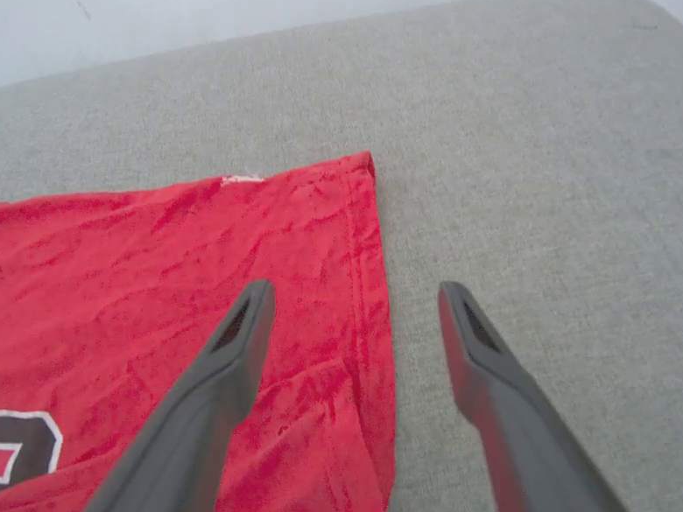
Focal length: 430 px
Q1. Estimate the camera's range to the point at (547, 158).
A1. Approximately 25.1 cm

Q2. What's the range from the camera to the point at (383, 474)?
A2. Approximately 17.4 cm

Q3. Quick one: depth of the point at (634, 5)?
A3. Approximately 35.5 cm

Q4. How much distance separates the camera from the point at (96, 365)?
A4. Approximately 20.9 cm

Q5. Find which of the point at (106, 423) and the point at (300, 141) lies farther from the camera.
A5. The point at (300, 141)

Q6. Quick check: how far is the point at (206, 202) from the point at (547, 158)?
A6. Approximately 20.4 cm

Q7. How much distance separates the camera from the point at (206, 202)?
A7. Approximately 25.3 cm

